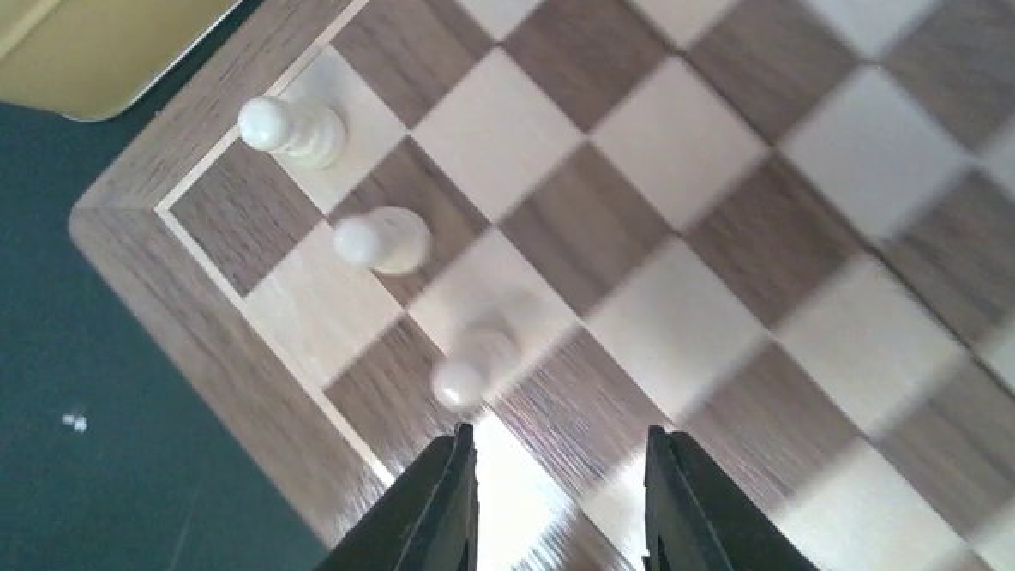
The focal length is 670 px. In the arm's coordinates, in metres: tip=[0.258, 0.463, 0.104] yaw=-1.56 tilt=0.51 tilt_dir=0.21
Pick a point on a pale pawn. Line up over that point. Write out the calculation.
Pale pawn: pixel (486, 352)
Going straight down, the gripper lands at: (589, 391)
Gap right in the image ~ -0.024 m
Gap up in the image ~ 0.008 m
Image right, in the arm's axes = (cos(yaw), sin(yaw)) = (cos(-1.56), sin(-1.56)) = (0.011, -1.000)
Image up, in the arm's axes = (-sin(yaw), cos(yaw)) = (1.000, 0.011)
Move = gap right * image right + gap up * image up = -0.024 * (0.011, -1.000) + 0.008 * (1.000, 0.011) = (0.008, 0.024) m
New position = tip + move = (0.258, 0.463) + (0.008, 0.024) = (0.266, 0.487) m
Distance to move = sqrt(0.008**2 + 0.024**2) = 0.025 m
Lined up before the move (within 0.02 m)? 0.025 >= 0.02, so no
